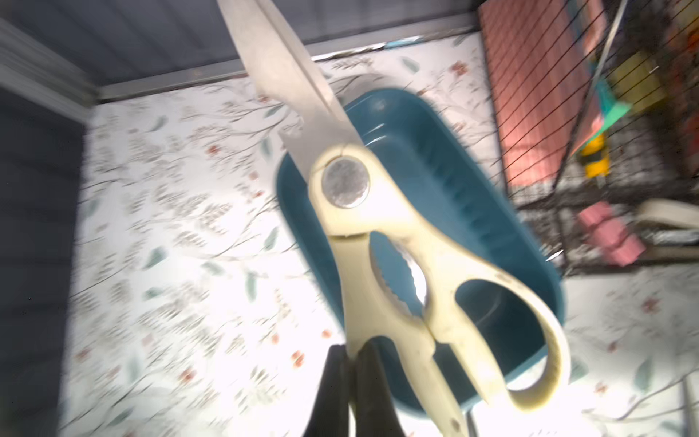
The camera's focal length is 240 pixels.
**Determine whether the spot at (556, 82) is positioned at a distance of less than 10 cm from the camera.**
no

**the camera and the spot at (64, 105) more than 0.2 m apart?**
yes

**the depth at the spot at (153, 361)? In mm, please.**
286

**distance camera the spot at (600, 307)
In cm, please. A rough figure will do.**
23

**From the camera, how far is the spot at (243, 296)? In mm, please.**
283

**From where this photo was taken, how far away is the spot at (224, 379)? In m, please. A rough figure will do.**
0.27

